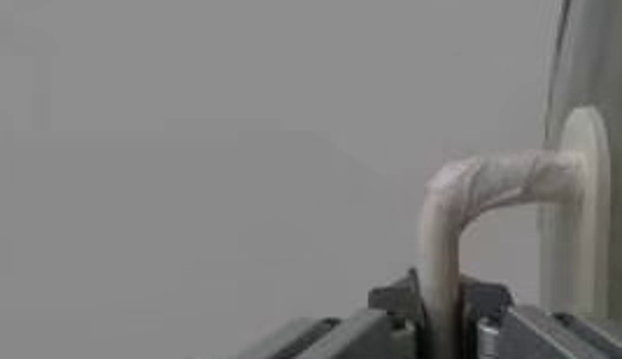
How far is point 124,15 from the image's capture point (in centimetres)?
47.8

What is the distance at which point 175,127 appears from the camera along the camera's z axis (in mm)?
492

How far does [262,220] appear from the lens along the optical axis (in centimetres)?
49.8

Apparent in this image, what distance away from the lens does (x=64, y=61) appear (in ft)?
1.591

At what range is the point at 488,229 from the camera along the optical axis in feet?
1.639

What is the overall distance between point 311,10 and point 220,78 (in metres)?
0.071

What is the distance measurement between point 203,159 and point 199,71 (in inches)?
2.19

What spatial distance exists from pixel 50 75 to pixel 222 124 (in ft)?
0.358

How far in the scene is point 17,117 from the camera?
19.36 inches

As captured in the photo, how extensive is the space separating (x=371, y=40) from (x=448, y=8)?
0.171 feet

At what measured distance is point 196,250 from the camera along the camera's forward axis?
0.503 metres

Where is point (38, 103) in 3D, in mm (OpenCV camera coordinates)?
(-167, -48, 490)

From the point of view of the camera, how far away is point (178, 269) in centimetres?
50.6

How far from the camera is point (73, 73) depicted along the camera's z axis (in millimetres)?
487

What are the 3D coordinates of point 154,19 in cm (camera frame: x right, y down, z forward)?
(-9.5, -9.9, 47.9)

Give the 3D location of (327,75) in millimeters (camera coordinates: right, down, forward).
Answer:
(11, -65, 480)
